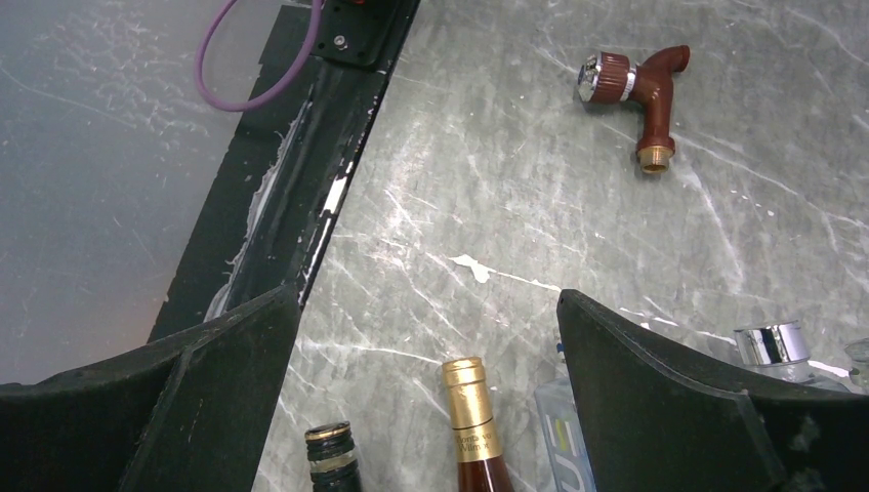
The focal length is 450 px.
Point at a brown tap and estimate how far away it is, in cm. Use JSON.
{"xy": [617, 81], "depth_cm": 33.4}
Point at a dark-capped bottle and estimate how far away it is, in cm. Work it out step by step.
Position in the image: (330, 445)
Opposite edges: (309, 463), (355, 456)
Apparent span = sqrt((355 - 309)^2 + (463 - 456)^2) = 47 px
True span ≈ 2.7 cm
Distance from the camera = focal length * true span / apparent span = 450 * 2.7 / 47 = 25.9 cm
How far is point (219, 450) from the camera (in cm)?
9.9
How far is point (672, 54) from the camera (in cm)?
34.4
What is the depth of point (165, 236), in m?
0.389
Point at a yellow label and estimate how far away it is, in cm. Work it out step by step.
Position in the image: (478, 445)
Opposite edges: (456, 448), (497, 437)
Apparent span = sqrt((497 - 456)^2 + (448 - 437)^2) = 42 px
True span ≈ 2.7 cm
Distance from the camera = focal length * true span / apparent span = 450 * 2.7 / 42 = 28.9 cm
